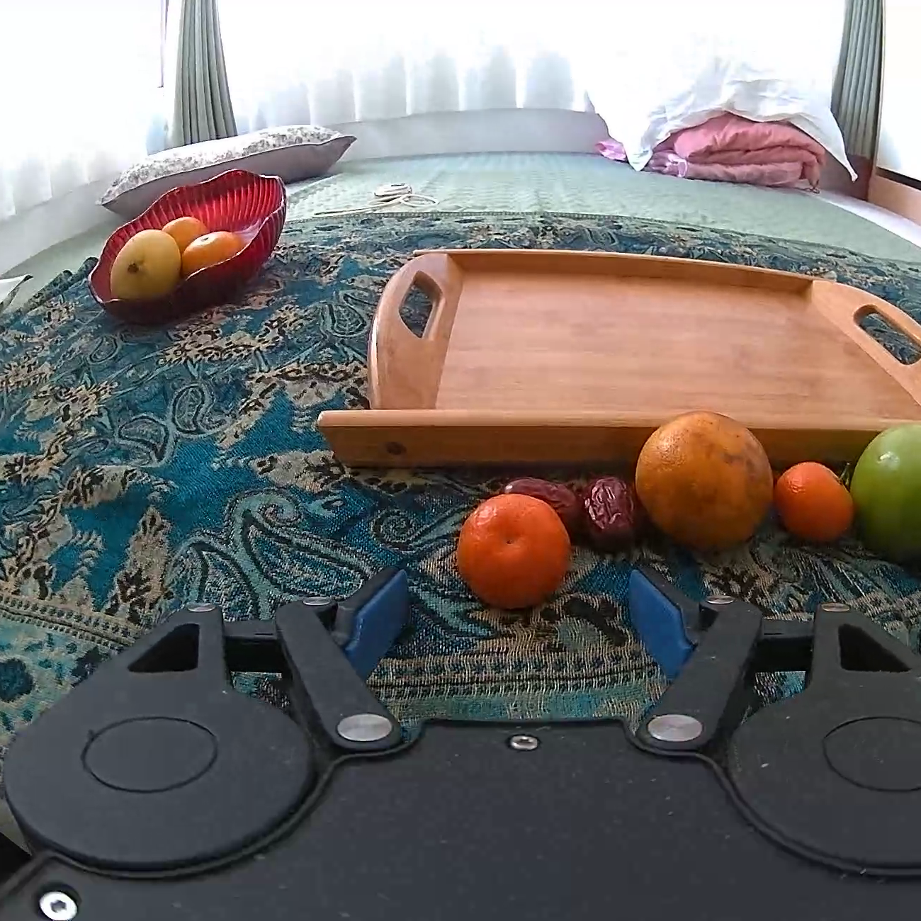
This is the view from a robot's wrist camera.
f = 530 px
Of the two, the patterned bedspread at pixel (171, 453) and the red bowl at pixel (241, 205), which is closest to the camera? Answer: patterned bedspread
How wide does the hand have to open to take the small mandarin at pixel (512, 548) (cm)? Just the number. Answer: 3.6
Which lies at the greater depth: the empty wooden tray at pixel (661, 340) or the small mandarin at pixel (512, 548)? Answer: empty wooden tray
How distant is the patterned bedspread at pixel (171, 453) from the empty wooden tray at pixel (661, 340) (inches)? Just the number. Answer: 11.3
